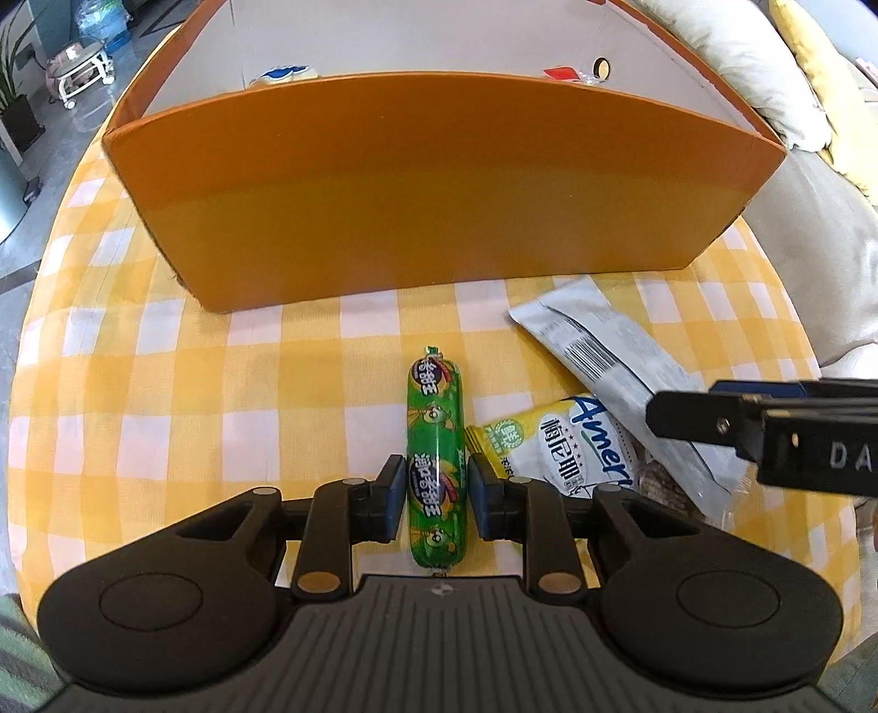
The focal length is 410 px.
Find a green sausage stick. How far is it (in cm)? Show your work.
Position in the image: (437, 474)
Edges: (408, 459), (464, 458)
Size in the image = sqrt((464 - 408)^2 + (459 - 458)^2) = 56 px
Real size: about 2.0 cm
Depth = focal length * real size / size in the image = 410 * 2.0 / 56 = 14.6 cm
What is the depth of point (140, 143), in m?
0.085
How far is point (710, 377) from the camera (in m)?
0.204
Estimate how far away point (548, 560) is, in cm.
6.8
